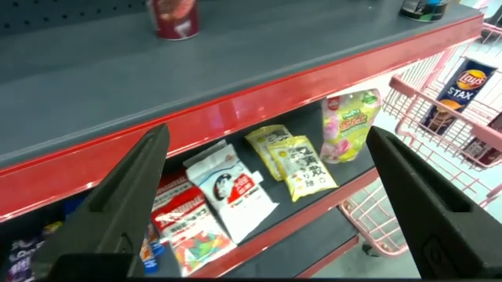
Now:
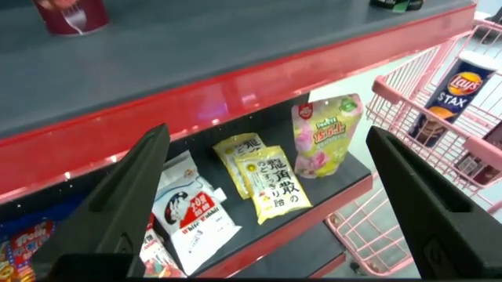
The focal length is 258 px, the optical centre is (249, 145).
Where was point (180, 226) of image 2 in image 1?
[228, 202]
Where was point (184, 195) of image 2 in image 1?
[228, 176]
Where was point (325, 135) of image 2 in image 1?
[349, 125]
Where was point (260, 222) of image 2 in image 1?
[294, 200]
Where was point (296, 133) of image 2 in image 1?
[325, 122]
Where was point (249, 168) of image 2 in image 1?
[281, 154]
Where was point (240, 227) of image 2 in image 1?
[277, 204]
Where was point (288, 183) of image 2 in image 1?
[316, 167]
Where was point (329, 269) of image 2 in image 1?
[344, 249]
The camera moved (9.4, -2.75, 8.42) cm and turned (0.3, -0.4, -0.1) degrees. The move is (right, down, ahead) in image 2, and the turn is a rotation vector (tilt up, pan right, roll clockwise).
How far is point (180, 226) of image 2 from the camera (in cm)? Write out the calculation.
Same point in image 1: (228, 202)
Lens distortion: small
Corrected for the turn = (228, 202) rotated by (-0.3, 0.4, 0.1) degrees = (230, 203)
Disparity in x = 230 - 180 = 50 px
Pixels from centre = 230 - 249 = -19 px
Depth = (focal length × move right - pixels from centre × move ahead) / disparity = (258 × 9.4 - (-19) × 8.42) / 50 = (2425.2 - (-159.98)) / 50 = 2585.18 / 50 = 51.7 cm
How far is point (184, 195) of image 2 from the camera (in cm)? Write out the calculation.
Same point in image 1: (228, 176)
Lens distortion: small
Corrected for the turn = (228, 176) rotated by (-0.3, 0.4, 0.1) degrees = (230, 177)
Disparity in x = 230 - 184 = 46 px
Pixels from centre = 230 - 249 = -19 px
Depth = (focal length × move right - pixels from centre × move ahead) / disparity = (258 × 9.4 - (-19) × 8.42) / 46 = (2425.2 - (-159.98)) / 46 = 2585.18 / 46 = 56.2 cm
